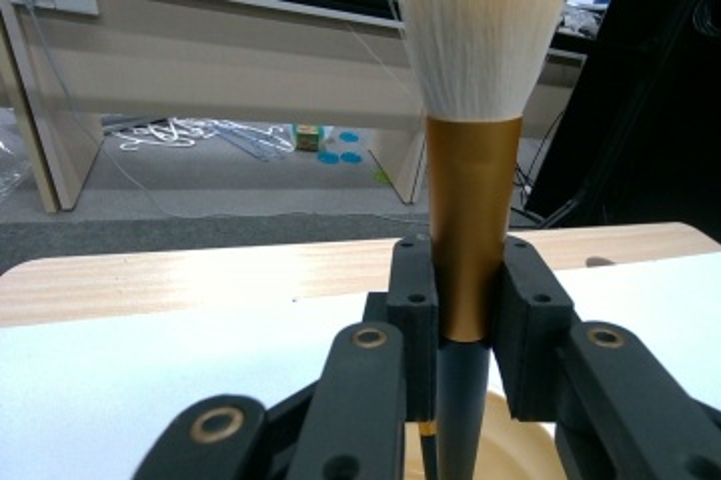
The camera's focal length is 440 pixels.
| the gold ferrule seen at 473,147 aperture needed | 1.5 centimetres |
